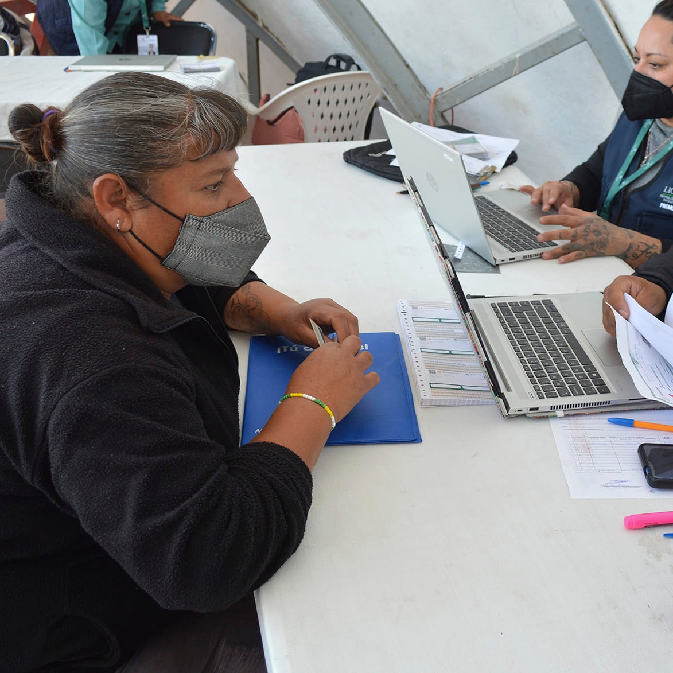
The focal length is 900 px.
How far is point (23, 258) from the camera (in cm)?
92.2
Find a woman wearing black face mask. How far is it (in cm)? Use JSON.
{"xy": [668, 140], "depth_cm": 177.6}
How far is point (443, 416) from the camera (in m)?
1.126
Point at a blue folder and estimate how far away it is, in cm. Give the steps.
Pixel: (366, 412)
Edge pixels: (246, 377), (411, 403)
Apparent span = √((411 - 246)² + (403 - 377)²) = 167 px
Real span ≈ 21.2 cm
Distance = focal length · real span / apparent span = 900 · 21.2 / 167 = 114.3 cm
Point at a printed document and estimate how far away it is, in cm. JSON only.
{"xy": [617, 453], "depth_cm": 107.5}
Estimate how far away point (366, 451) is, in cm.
105.8
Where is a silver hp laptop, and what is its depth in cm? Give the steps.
Pixel: (539, 344)
Edge pixels: (405, 184), (649, 405)
Apparent span = √((649 - 405)² + (405 - 184)²) = 329 px
Real span ≈ 44.5 cm
Distance = focal length · real span / apparent span = 900 · 44.5 / 329 = 121.7 cm
